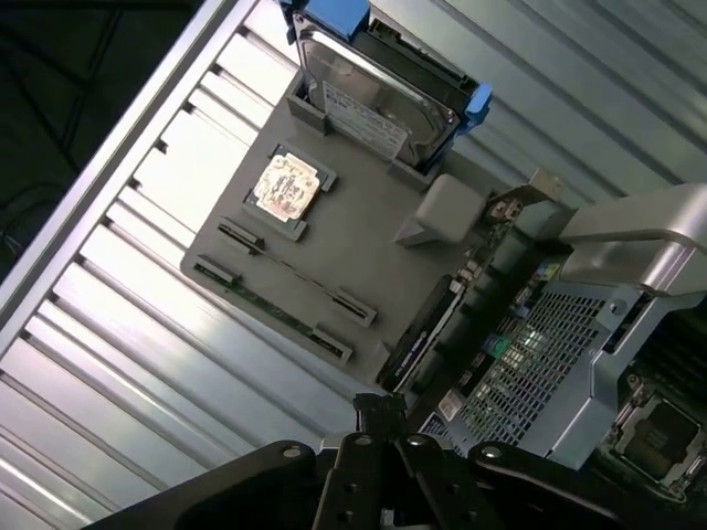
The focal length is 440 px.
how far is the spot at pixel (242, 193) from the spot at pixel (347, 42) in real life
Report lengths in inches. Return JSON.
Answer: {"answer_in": 6.9}
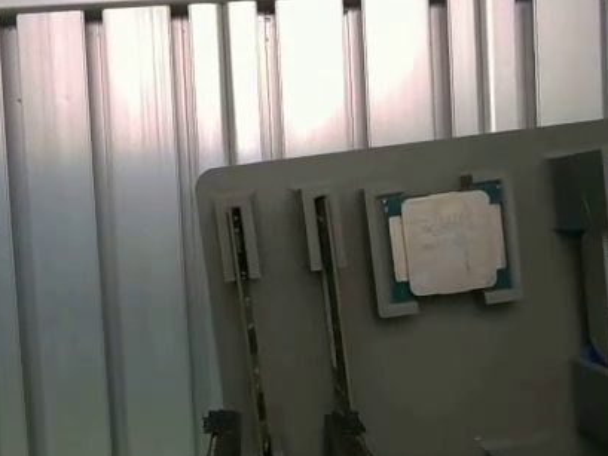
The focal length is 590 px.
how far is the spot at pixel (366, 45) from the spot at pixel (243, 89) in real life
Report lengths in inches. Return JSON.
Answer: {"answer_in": 2.4}
